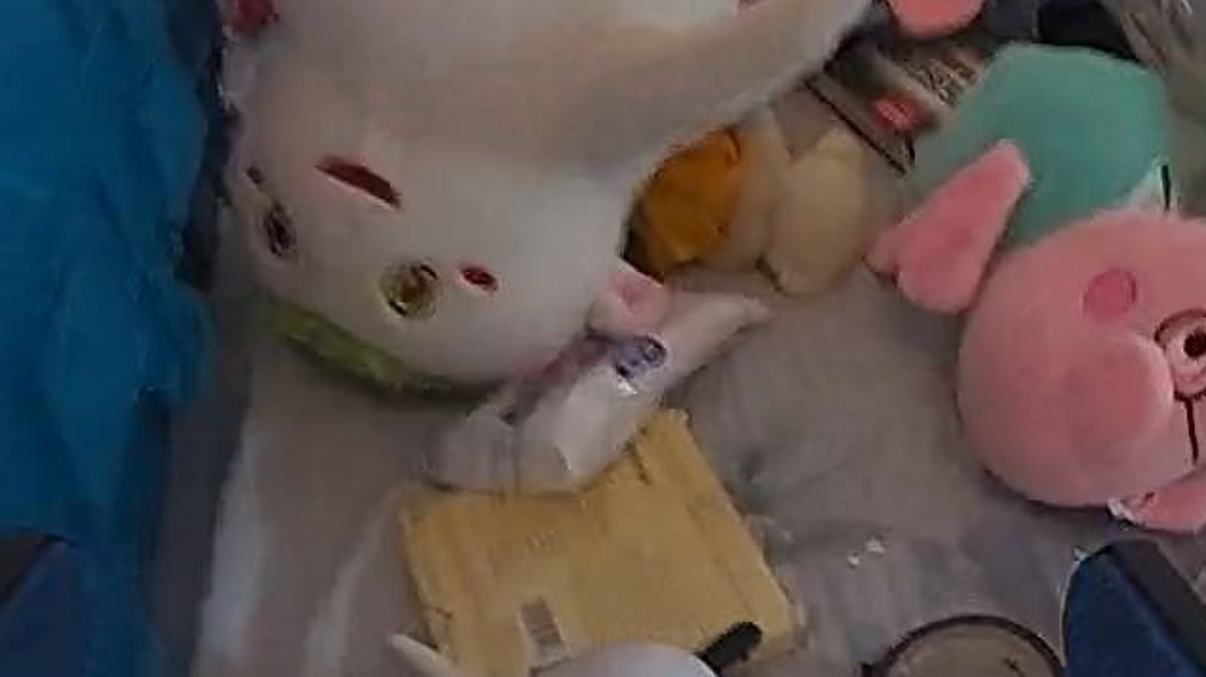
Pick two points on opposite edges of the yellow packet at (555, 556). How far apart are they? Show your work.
True span ≈ 10.9 cm
Edges: (408, 581), (749, 524)
Apparent span = √((749 - 408)² + (581 - 524)²) = 346 px
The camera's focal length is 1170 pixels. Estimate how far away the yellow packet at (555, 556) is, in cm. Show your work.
Distance = focal length × true span / apparent span = 1170 × 10.9 / 346 = 36.9 cm
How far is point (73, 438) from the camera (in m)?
0.258
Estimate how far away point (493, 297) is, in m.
0.378
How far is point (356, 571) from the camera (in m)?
0.368
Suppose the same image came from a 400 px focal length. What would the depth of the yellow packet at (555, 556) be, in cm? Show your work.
Distance = focal length × true span / apparent span = 400 × 10.9 / 346 = 12.6 cm
